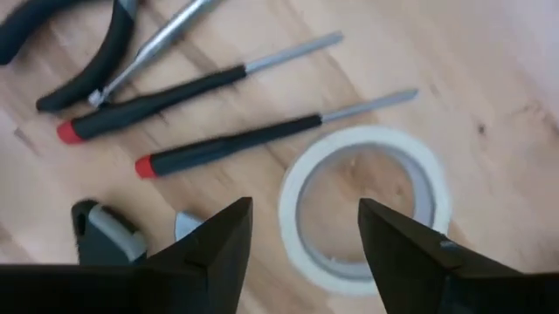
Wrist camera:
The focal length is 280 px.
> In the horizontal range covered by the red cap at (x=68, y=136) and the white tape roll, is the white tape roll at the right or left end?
right
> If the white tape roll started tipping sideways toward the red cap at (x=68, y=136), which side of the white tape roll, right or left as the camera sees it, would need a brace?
left
